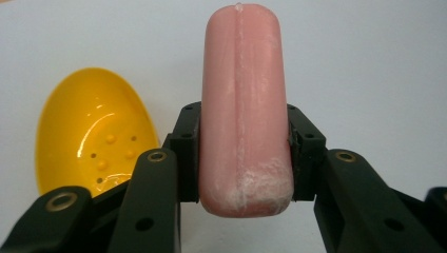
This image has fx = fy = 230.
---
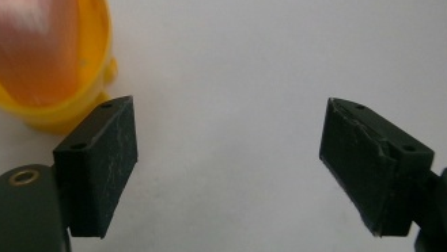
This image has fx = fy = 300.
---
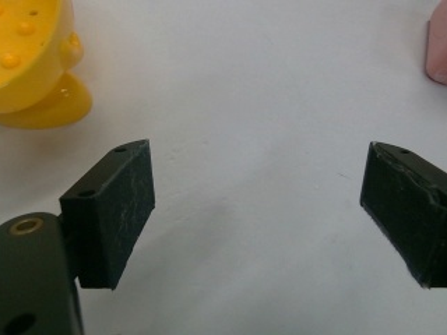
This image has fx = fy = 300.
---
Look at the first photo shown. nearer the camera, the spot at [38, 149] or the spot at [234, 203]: the spot at [234, 203]
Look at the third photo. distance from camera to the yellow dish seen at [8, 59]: 0.142 m
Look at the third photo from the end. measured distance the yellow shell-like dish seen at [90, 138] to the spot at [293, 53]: 0.223 m
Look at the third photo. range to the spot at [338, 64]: 0.202 m
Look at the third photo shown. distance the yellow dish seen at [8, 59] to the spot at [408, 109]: 0.225 m
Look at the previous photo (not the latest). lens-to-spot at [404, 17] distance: 0.310 m
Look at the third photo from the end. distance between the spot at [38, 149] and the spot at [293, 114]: 0.150 m
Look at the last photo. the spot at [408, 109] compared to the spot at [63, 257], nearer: the spot at [63, 257]
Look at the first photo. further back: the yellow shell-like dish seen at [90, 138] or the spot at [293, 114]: the yellow shell-like dish seen at [90, 138]
